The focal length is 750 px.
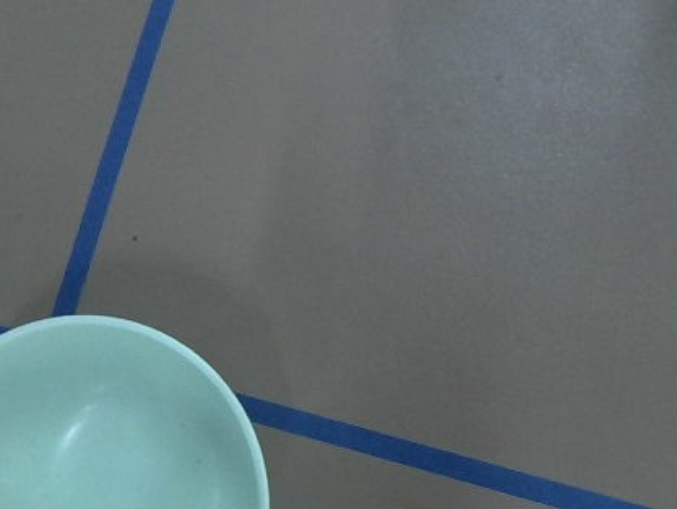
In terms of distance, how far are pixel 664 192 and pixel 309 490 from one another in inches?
7.66

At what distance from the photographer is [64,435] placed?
30.9 cm

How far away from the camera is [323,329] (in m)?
0.317

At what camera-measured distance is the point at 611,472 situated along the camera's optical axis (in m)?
0.295

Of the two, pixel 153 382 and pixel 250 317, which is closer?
pixel 153 382

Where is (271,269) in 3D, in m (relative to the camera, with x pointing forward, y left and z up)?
(0.324, 0.028, -0.006)

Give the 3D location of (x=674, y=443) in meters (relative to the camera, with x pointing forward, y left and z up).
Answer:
(0.295, -0.137, -0.077)

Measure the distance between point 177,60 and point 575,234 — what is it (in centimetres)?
19.1

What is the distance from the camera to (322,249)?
1.060 feet

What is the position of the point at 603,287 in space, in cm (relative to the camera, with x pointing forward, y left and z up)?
(30.8, -11.1, -1.4)

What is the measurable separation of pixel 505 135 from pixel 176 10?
0.158 m

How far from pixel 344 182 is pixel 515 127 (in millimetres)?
77

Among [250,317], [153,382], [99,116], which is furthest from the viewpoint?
[99,116]

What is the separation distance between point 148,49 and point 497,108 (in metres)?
0.158

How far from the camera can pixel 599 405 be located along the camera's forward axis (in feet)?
0.985

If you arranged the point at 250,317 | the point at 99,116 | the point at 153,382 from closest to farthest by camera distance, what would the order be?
the point at 153,382 < the point at 250,317 < the point at 99,116

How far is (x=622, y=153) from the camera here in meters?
0.316

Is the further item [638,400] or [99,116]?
[99,116]

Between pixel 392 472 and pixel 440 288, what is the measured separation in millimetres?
79

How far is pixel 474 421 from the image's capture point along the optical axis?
0.999ft

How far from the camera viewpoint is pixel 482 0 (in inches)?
13.14

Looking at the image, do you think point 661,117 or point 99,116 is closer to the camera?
point 661,117

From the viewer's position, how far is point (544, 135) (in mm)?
321
